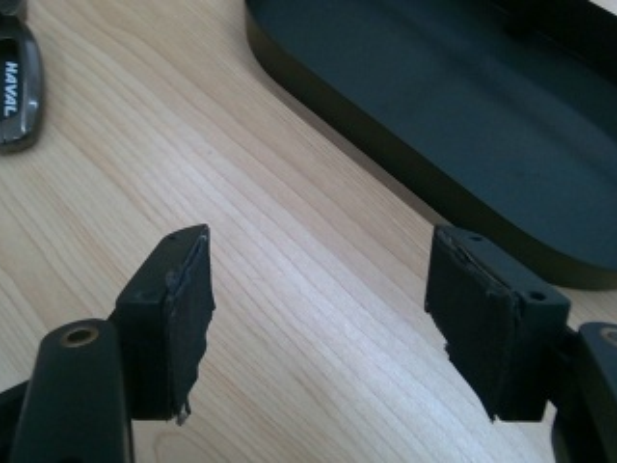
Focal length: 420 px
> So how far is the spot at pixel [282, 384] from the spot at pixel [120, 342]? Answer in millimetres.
I'd say 130 millimetres.
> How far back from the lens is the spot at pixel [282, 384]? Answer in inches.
It's roughly 7.2 inches from the lens.
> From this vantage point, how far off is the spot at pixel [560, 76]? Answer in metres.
Around 0.266 metres.
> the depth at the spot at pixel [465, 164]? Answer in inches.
I'd estimate 9.3 inches.
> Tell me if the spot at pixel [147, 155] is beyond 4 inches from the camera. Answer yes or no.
Yes.
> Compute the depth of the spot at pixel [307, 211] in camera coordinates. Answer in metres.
0.218 metres, roughly.
